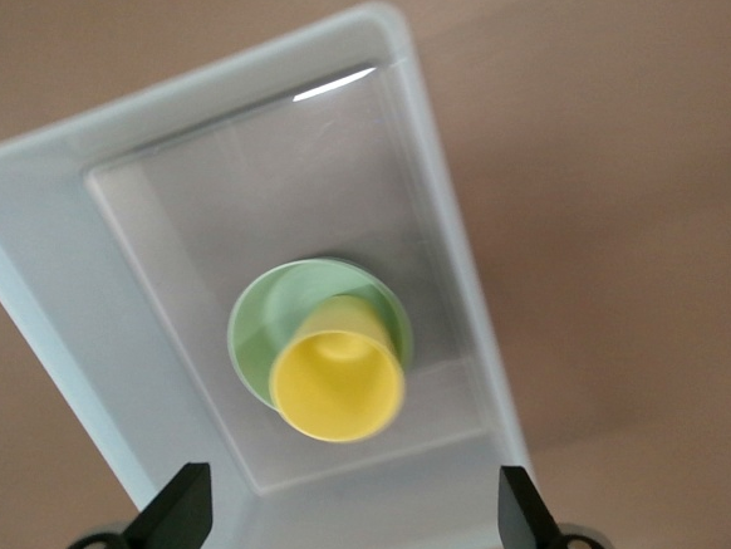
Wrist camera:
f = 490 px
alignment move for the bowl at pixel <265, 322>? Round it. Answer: 3 inches left / 1 inch up
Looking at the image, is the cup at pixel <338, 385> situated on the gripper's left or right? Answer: left
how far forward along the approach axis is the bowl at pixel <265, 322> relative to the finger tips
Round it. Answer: 8 inches
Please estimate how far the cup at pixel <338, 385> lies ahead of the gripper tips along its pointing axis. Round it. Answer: 6 inches
